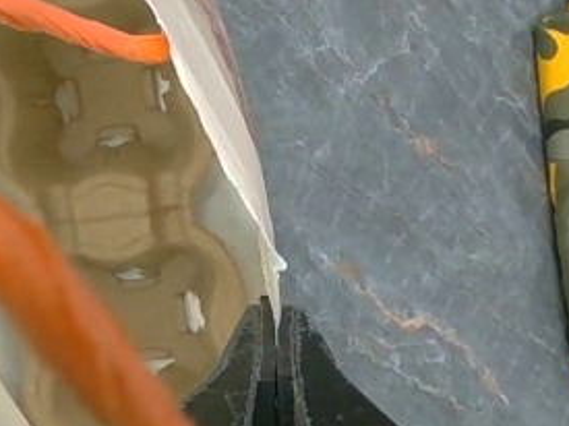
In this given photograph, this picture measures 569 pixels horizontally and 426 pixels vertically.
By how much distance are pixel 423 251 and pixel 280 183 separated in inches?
4.40

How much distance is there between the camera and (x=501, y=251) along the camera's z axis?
55.1 cm

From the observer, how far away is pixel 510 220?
555 millimetres

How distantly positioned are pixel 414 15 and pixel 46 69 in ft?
0.831

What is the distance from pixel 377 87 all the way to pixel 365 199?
0.070m

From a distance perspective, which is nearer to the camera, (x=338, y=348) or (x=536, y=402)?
(x=338, y=348)

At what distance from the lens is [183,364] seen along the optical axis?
372mm

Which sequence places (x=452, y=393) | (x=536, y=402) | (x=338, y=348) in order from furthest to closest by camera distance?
(x=536, y=402) > (x=452, y=393) > (x=338, y=348)

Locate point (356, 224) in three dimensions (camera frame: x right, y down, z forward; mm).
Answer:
(44, 7, 493)

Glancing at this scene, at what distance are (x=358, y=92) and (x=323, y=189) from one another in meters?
0.065

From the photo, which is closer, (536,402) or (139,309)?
(139,309)

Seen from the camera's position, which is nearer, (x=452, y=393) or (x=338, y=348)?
(x=338, y=348)

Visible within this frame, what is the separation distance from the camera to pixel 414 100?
0.517 m

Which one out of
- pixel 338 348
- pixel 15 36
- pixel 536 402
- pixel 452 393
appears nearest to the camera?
pixel 15 36

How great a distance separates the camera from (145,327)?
1.217 feet

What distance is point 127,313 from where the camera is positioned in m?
0.372

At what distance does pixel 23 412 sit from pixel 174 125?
0.148 meters

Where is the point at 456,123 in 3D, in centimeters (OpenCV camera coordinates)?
(11.3, -5.9, 53.4)

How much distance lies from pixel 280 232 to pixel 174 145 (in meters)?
0.119

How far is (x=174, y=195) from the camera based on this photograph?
1.187ft

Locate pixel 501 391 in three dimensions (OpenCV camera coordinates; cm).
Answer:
(14.8, 12.2, 54.8)

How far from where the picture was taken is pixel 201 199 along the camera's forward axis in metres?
0.364

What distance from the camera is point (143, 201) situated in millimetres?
361
